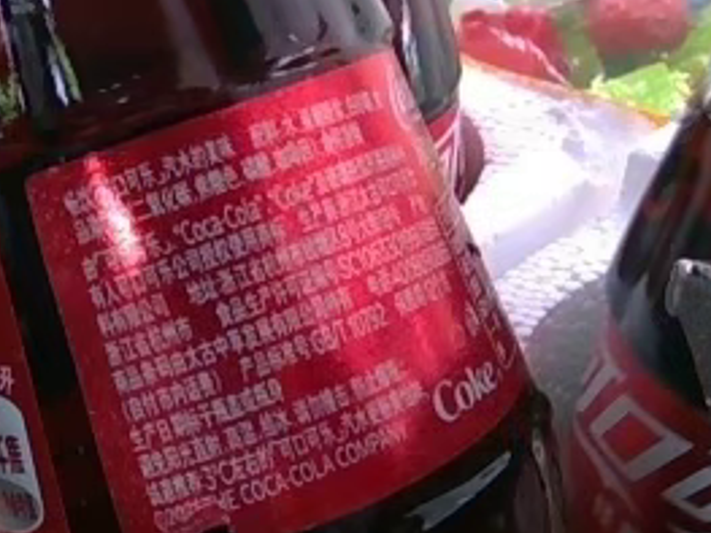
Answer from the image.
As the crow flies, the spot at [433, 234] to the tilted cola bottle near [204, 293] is 0.021 metres.
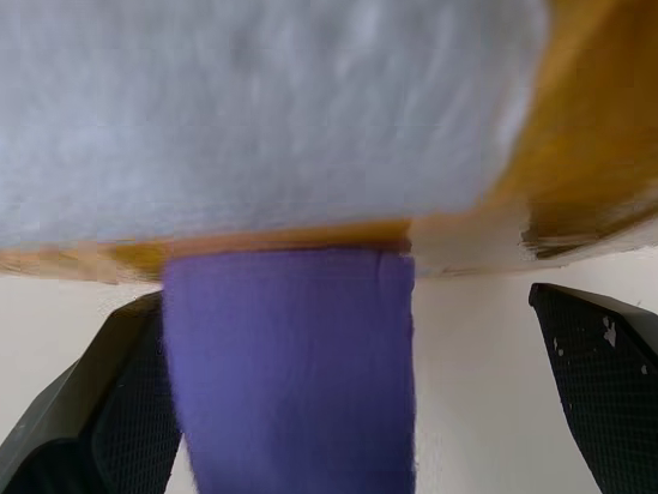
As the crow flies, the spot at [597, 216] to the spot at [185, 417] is 0.061 metres.
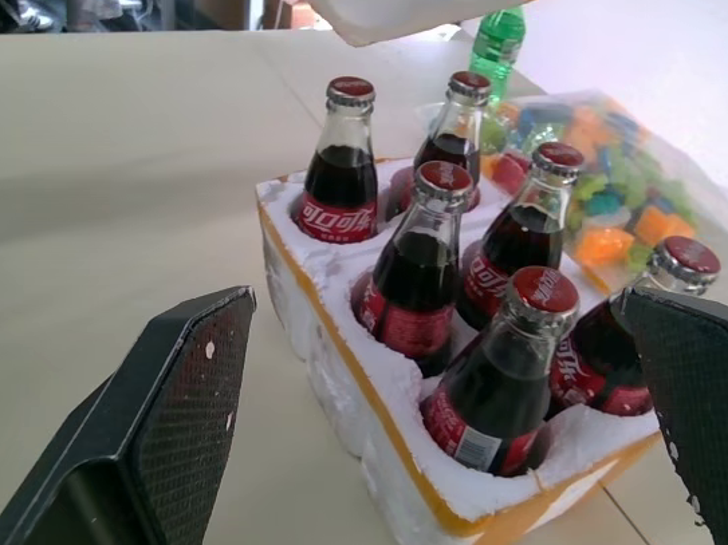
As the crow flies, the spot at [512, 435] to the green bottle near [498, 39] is 0.556 metres.
